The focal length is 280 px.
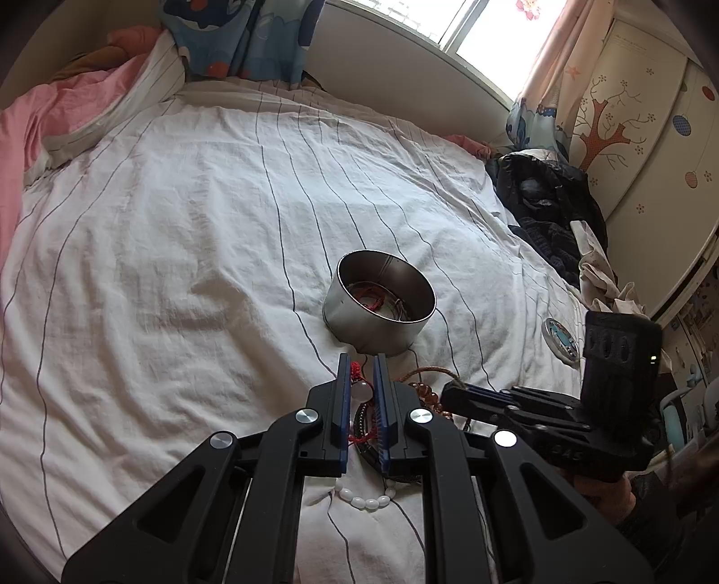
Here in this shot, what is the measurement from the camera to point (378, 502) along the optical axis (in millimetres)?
148

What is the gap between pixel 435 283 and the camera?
0.34 m

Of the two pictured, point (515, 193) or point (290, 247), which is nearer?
point (290, 247)

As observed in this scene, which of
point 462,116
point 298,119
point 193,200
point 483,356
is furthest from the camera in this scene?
point 462,116

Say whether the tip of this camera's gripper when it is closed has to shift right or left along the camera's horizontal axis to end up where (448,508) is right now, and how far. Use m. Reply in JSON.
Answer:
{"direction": "right", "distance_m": 0.020}

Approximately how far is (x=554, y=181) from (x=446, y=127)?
0.60 metres

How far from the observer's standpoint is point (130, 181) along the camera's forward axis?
9.19 inches

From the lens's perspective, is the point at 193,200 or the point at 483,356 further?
the point at 483,356

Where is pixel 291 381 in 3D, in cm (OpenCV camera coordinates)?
(-4.2, 5.7, 16.9)

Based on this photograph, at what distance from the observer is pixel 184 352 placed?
160mm

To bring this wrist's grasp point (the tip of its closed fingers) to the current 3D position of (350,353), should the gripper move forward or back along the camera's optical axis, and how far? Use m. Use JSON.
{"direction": "forward", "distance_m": 0.087}

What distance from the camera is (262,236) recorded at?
27.1cm

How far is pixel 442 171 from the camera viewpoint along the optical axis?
29.18 inches

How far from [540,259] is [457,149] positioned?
0.61m

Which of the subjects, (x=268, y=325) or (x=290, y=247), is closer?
(x=268, y=325)

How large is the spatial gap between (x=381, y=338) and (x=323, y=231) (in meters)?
0.17

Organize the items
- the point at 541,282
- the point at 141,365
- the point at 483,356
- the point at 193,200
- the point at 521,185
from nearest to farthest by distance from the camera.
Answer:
the point at 141,365 → the point at 193,200 → the point at 483,356 → the point at 541,282 → the point at 521,185

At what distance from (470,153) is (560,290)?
2.659 feet

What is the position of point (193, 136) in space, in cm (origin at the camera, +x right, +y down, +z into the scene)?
(-30.2, -28.8, 38.4)

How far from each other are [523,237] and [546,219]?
0.451ft

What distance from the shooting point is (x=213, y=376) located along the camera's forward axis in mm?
158

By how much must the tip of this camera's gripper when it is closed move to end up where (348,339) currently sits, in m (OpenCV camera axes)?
(-0.008, 0.005, 0.107)

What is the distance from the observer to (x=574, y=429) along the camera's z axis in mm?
116

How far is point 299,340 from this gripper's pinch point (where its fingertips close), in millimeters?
85

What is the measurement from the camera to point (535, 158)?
70.7cm

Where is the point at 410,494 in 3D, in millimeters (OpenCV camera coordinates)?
(38, 146, 159)

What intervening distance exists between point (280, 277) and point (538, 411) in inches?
9.90
